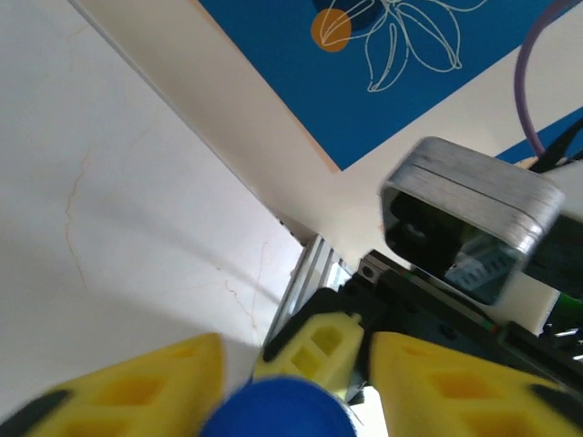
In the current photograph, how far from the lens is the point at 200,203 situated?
0.532m

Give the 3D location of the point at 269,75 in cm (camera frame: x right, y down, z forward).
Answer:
(-3.8, -23.7, 59.4)

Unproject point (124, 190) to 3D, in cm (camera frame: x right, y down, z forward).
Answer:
(-21.0, -3.4, 44.8)

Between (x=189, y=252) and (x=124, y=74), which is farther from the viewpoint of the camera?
(x=124, y=74)

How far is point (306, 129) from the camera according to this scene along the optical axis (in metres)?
0.625

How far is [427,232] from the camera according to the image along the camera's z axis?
11.2cm

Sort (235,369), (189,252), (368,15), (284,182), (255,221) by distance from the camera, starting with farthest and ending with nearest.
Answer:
1. (284,182)
2. (255,221)
3. (368,15)
4. (189,252)
5. (235,369)

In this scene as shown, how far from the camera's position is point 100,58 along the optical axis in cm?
52.9

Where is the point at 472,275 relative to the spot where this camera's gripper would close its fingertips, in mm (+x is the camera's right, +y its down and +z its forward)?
(56, -16, 20)

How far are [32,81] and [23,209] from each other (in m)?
0.181

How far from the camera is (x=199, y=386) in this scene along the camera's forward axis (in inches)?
3.00

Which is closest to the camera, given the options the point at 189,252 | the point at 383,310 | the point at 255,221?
the point at 383,310

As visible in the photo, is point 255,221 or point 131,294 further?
point 255,221

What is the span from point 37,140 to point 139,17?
33.1 cm

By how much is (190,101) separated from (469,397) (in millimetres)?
676

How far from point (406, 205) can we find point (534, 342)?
7.8 cm

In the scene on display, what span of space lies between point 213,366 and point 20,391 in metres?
0.297

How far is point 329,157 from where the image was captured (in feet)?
2.098

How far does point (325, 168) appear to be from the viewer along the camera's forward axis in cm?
65.2

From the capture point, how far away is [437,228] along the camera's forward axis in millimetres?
107

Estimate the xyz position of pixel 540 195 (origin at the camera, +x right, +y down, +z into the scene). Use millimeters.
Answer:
(61, -6, 88)

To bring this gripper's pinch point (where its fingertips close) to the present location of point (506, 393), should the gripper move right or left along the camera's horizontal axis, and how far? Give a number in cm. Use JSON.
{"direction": "right", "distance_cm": 3.6}

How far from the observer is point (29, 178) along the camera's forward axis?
0.370m

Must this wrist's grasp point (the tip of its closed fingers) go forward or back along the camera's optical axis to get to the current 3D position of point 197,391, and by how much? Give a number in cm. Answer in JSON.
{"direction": "back", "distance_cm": 1.9}

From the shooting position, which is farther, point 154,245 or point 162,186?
point 162,186

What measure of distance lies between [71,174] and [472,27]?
0.548 metres

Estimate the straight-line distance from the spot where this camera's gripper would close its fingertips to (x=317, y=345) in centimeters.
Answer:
4.8
